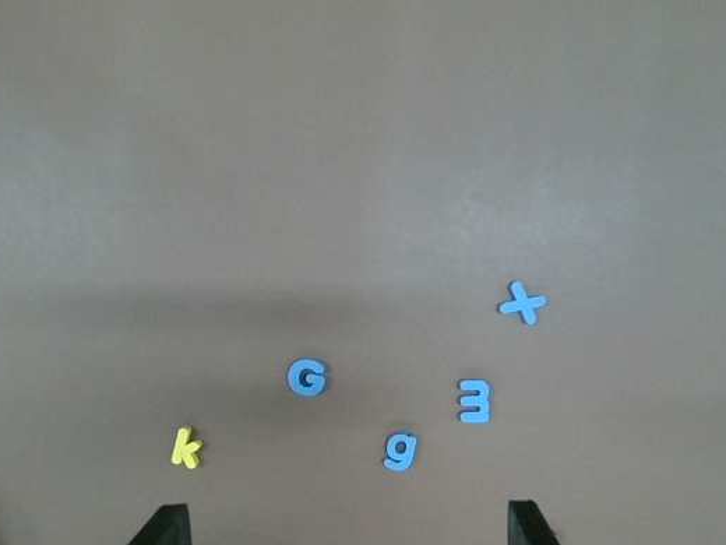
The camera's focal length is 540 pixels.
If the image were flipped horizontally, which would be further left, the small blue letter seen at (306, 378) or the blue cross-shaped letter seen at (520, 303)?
the blue cross-shaped letter
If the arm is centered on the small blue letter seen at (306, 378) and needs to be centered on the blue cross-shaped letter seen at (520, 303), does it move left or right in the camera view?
right
